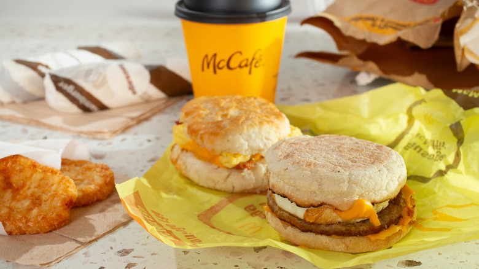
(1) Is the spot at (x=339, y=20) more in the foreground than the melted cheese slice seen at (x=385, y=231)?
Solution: no
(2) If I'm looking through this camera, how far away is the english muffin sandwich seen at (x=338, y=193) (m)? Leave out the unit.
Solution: 0.445
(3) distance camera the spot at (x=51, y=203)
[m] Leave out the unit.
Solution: 0.486
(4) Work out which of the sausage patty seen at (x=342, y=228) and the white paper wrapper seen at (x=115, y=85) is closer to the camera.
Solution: sausage patty
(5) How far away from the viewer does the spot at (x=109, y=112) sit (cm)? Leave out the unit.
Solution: 70.6
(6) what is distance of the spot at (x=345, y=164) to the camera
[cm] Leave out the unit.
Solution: 46.4
